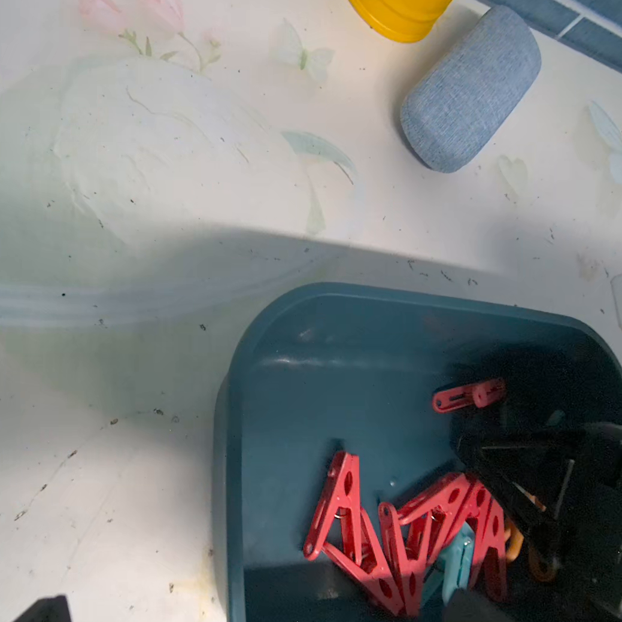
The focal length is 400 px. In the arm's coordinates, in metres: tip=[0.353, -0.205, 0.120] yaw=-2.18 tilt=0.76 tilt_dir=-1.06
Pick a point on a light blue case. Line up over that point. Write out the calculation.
Light blue case: pixel (467, 97)
Spot straight below the gripper: (170, 527)
Offset right in the picture ≈ 0.177 m
Offset up in the picture ≈ 0.251 m
Picture right, in the arm's axes = (cos(yaw), sin(yaw)) = (cos(-2.18), sin(-2.18)) = (-0.572, -0.820)
Picture up, in the arm's axes = (-sin(yaw), cos(yaw)) = (0.820, -0.572)
Move = offset right × picture right + offset up × picture up = 0.177 × (-0.572, -0.820) + 0.251 × (0.820, -0.572) = (0.105, -0.289) m
Target = tip + move = (0.353, -0.205) + (0.105, -0.289) = (0.458, -0.494) m
Distance to move = √(0.105² + (-0.289)²) = 0.307 m
Lined up already (within 0.02 m)? 0.307 ≥ 0.02, so no
